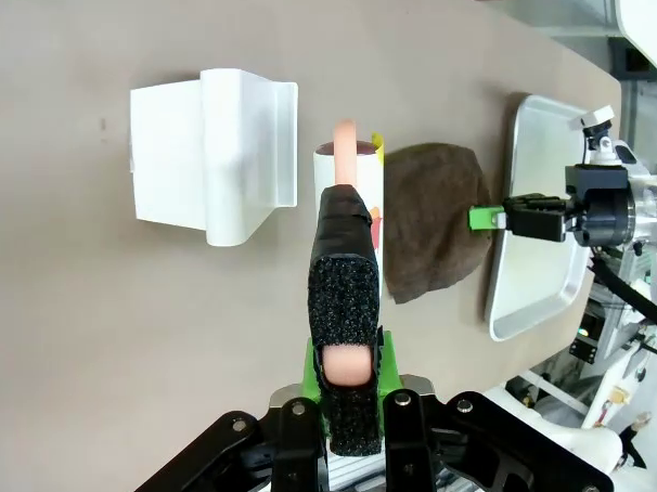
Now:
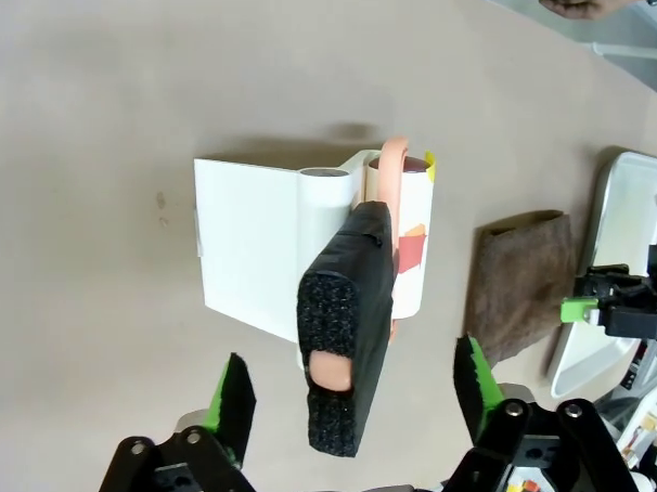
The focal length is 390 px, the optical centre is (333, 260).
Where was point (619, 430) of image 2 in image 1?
[586, 405]
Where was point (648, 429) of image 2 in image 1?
[617, 402]
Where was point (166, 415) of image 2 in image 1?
[105, 334]
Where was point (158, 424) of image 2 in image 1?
[98, 344]
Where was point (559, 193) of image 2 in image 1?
[466, 130]
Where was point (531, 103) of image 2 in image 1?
[426, 48]
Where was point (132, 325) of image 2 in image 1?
[75, 238]
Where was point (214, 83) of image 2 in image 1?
[147, 32]
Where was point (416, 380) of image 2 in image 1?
hidden
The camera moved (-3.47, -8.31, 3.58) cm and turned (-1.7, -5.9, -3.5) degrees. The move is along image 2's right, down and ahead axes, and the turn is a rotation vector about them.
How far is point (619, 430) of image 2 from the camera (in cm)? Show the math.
In image 1: (586, 405)
Lens distortion: too large to triangulate
Estimated depth ≈ 164.6 cm
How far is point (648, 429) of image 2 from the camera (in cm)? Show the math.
In image 1: (617, 402)
Lens distortion: too large to triangulate
Estimated depth ≈ 156.0 cm
